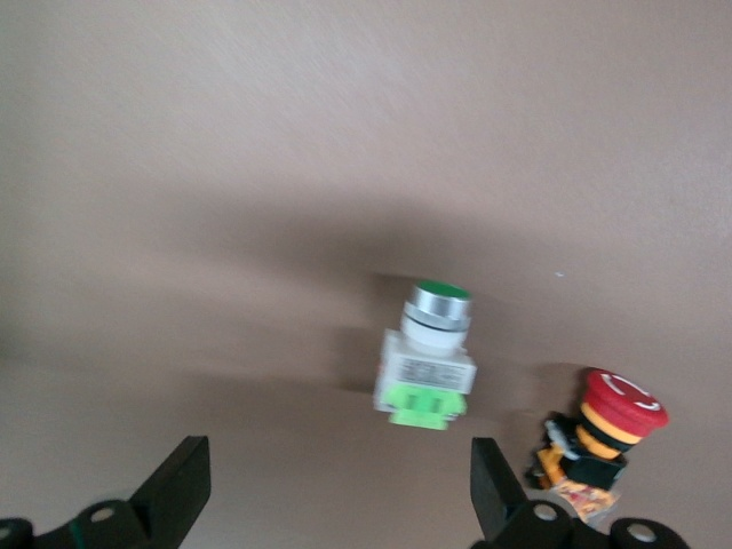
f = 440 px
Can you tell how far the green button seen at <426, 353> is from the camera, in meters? Approx. 0.200 m
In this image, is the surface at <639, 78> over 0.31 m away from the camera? No
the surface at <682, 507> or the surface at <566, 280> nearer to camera The surface at <566, 280>
